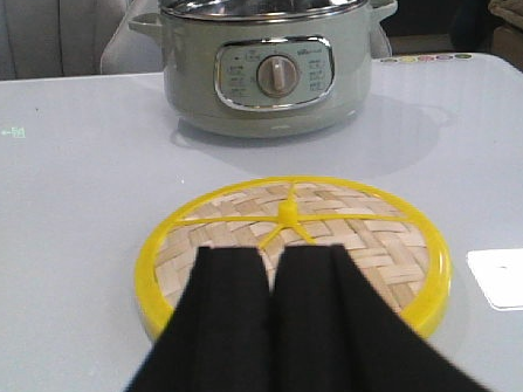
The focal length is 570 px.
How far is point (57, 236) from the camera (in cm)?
47.9
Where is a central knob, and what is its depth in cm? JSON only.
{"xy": [277, 70], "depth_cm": 56.3}
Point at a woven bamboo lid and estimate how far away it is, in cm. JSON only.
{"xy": [273, 213], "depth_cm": 42.6}
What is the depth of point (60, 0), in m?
1.497
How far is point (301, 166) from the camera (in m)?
0.573
